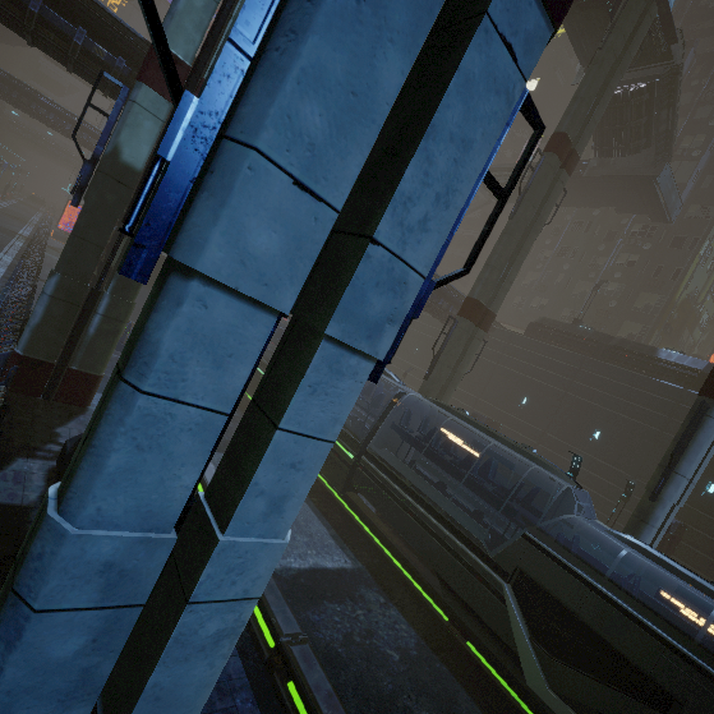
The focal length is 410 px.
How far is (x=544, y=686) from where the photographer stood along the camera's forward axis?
931 cm

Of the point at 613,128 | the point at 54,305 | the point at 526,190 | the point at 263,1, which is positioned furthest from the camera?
the point at 613,128

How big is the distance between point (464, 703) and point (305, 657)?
4.95m

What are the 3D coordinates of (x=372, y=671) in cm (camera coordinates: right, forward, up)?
(36, 952, -750)

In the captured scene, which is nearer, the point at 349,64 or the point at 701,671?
the point at 349,64

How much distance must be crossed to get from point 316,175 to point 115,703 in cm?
524

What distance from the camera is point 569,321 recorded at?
42092mm

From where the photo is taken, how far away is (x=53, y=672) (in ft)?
10.2

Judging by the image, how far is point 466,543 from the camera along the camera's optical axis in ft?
38.6

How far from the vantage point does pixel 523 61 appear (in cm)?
375

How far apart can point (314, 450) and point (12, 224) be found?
53461mm

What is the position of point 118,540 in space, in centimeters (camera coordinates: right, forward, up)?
(-181, 306, -140)

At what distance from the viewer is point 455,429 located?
3389 centimetres

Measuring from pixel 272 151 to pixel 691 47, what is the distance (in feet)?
192

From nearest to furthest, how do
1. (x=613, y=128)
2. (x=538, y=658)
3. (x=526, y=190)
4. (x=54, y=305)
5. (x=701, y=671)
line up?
1. (x=701, y=671)
2. (x=538, y=658)
3. (x=54, y=305)
4. (x=526, y=190)
5. (x=613, y=128)

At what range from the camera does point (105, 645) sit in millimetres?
3282

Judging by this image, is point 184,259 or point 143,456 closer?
point 184,259

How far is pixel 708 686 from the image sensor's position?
7.59 metres

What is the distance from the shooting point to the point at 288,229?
3030 mm

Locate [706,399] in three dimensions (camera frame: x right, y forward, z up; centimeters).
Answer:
(1095, 1274, -134)

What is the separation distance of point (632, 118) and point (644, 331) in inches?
714

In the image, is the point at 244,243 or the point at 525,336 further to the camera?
the point at 525,336

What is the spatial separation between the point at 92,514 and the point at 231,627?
78.6 inches
